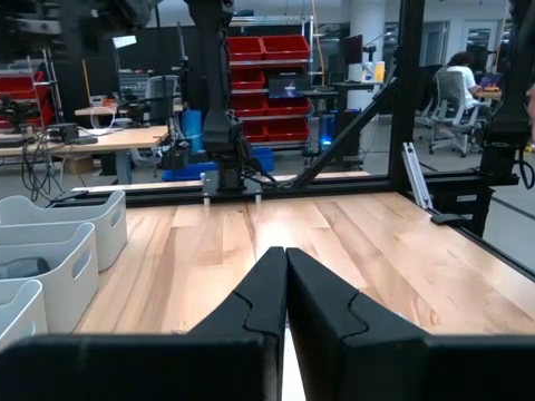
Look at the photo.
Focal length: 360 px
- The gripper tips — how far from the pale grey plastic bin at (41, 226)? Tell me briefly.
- Close to 17.7 in.
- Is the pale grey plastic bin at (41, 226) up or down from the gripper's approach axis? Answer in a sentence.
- Move down.
